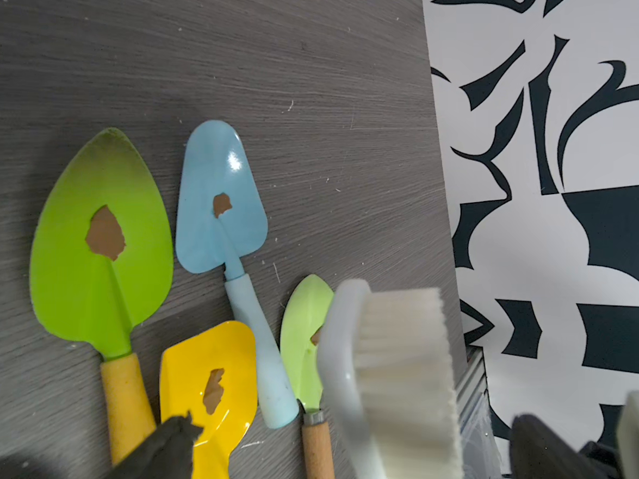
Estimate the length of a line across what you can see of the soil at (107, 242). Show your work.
Actual size ≈ 2.4 cm
Edges: (93, 216), (116, 258)
Apparent size = √((116 − 93)² + (258 − 216)²) = 48 px
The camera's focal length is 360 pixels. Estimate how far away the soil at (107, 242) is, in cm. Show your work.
Depth = focal length × actual size / apparent size = 360 × 2.4 / 48 = 18.0 cm
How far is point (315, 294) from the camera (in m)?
0.324
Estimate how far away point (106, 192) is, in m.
0.188
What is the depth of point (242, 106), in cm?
27.5
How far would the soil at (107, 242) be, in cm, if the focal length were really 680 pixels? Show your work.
Depth = focal length × actual size / apparent size = 680 × 2.4 / 48 = 34.0 cm
